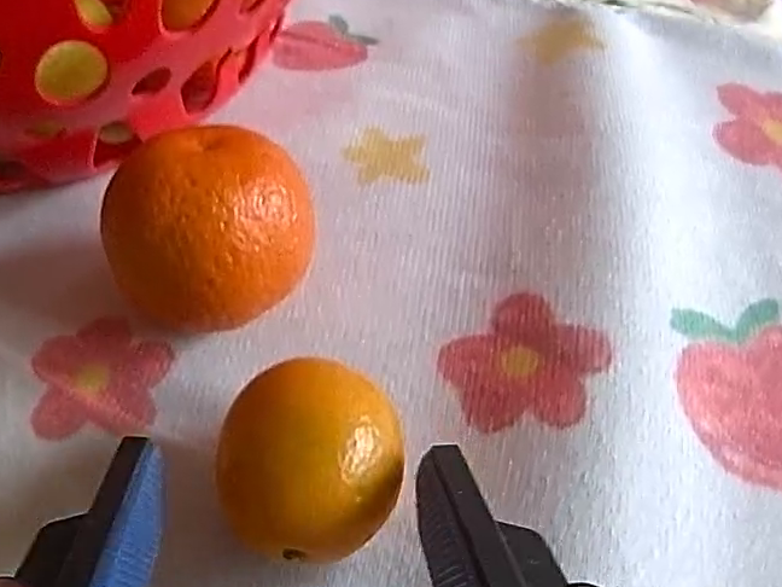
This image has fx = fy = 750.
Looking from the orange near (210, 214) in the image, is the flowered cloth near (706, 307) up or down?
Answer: down
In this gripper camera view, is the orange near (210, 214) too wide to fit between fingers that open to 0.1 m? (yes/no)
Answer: no
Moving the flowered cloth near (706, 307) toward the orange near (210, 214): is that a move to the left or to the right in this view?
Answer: left
